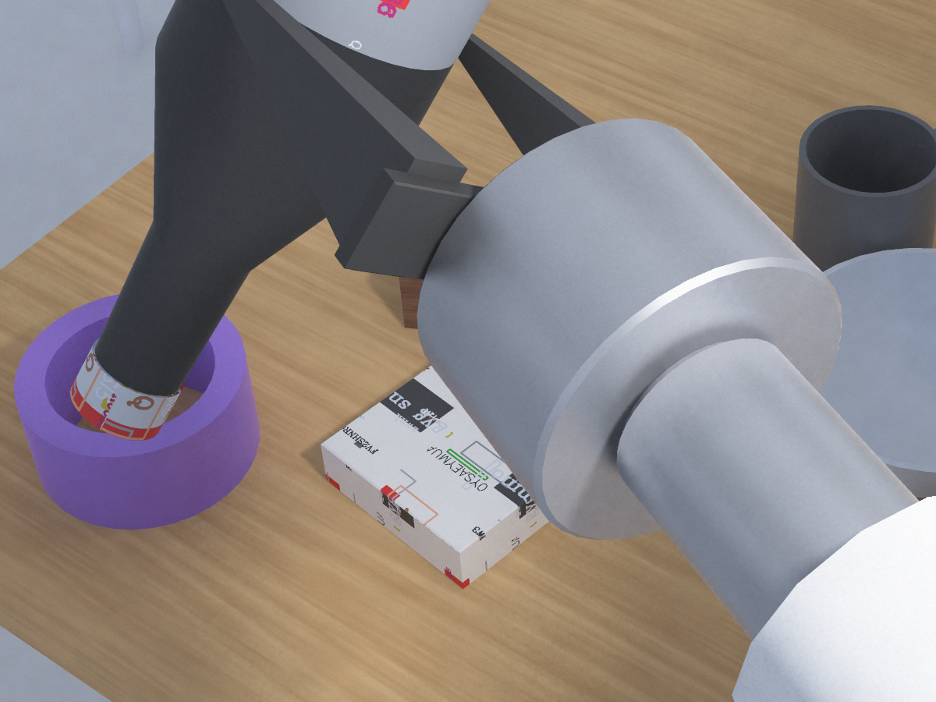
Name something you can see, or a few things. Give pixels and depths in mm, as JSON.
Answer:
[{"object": "box", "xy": [433, 480], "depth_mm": 874}]

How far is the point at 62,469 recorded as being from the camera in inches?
34.72

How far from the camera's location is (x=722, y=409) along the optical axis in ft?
1.39

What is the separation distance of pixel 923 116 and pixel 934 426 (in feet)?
0.74

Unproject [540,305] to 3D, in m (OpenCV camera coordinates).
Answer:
(0.015, -0.010, 0.433)

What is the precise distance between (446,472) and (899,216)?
0.24m

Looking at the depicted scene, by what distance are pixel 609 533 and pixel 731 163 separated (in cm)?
60.8

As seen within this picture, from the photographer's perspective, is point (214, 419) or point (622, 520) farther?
point (214, 419)

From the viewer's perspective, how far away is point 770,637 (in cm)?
38.8

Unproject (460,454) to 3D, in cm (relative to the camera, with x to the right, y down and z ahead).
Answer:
(-0.3, 4.5, 88.3)

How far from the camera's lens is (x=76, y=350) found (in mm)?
925

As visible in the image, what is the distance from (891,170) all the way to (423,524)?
0.29 meters

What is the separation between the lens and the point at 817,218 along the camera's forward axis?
92.9 cm

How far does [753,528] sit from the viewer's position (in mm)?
408

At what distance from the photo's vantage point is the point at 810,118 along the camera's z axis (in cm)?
107.1

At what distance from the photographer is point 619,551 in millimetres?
873

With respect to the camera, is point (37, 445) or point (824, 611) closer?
point (824, 611)
